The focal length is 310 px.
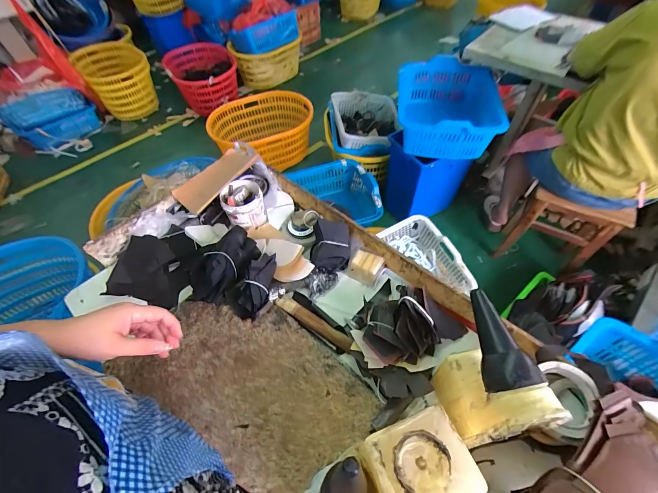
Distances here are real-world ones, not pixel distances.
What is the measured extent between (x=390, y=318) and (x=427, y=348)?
0.08 metres

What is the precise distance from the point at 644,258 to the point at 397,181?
3.754 ft

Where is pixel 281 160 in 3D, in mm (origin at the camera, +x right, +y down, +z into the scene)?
(-292, -529, 1921)

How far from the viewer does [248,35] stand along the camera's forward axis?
2281 millimetres

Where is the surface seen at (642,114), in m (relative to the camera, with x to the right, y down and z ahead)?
(0.828, -0.349, 0.825)

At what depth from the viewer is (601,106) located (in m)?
0.89

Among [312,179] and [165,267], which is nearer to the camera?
[165,267]

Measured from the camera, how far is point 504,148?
1592 millimetres

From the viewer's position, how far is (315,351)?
57.2cm

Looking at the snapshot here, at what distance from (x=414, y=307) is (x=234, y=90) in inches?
98.15

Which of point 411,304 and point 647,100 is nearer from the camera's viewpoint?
point 411,304

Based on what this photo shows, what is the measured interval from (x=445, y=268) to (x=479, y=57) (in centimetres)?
93.0

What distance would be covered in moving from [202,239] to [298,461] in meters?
0.51

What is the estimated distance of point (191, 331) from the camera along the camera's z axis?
605mm

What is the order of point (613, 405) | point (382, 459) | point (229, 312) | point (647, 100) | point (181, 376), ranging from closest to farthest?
point (382, 459) → point (613, 405) → point (181, 376) → point (229, 312) → point (647, 100)

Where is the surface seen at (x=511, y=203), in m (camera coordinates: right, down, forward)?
(0.912, -0.215, 1.565)

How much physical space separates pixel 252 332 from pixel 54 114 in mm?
2519

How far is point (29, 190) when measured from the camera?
1.96m

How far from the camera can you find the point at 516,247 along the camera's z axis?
1561 mm

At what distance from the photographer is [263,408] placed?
20.60 inches

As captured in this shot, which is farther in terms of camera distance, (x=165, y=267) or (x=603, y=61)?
(x=603, y=61)

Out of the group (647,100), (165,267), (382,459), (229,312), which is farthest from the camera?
(647,100)

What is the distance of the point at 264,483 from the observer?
18.13 inches
